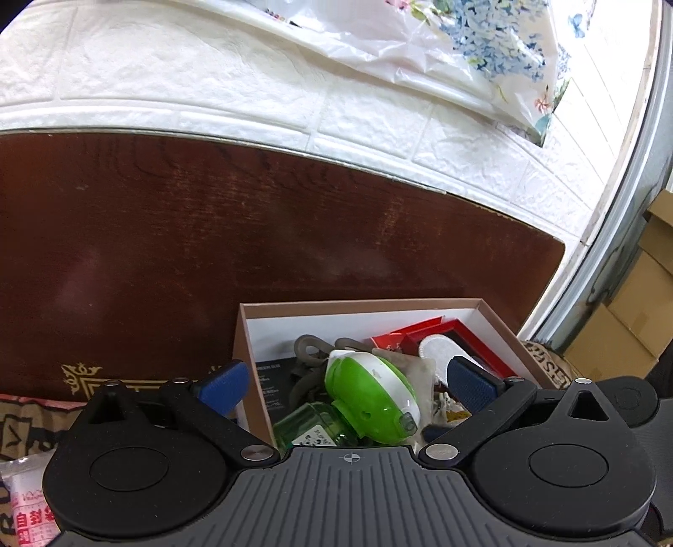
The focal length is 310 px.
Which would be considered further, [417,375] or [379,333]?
[379,333]

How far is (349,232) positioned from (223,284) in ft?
0.36

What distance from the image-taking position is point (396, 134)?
252 millimetres

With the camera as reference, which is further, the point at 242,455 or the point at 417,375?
the point at 417,375

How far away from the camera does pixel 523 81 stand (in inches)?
7.99

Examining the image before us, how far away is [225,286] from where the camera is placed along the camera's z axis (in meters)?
0.23

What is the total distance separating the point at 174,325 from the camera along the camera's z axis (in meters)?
0.23

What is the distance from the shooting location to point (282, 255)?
241 mm

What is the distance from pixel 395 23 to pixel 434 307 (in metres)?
0.29

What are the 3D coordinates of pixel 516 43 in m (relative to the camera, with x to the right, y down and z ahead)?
(0.140, -0.202, 0.175)

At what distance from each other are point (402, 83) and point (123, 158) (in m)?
0.21

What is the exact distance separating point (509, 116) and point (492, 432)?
294mm

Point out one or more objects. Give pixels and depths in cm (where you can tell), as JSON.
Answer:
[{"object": "green bottle", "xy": [317, 419]}, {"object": "open brown cardboard box", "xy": [361, 302], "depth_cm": 29.5}, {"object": "brown table", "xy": [210, 252], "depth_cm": 21.3}]

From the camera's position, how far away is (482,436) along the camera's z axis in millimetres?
64

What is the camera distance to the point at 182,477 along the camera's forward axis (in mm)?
49

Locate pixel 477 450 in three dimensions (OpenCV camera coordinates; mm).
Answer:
(30, 38, 62)

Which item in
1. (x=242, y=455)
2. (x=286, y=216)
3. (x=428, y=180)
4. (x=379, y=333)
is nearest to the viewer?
(x=242, y=455)

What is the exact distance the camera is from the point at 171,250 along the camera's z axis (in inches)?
7.75
